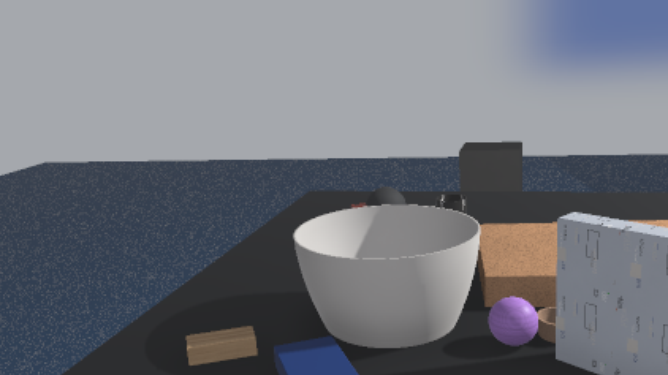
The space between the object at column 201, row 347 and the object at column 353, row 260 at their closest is 0.063 m.
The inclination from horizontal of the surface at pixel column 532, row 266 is 0°.
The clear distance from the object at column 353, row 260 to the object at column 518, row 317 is 0.027 m.
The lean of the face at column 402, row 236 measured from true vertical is 12°.
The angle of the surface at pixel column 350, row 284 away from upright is 9°.
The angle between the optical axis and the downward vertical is 77°.
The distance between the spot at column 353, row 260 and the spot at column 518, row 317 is 0.150 m.
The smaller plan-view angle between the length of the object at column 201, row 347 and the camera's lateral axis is 13°.
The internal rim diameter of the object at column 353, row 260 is 0.176 m.
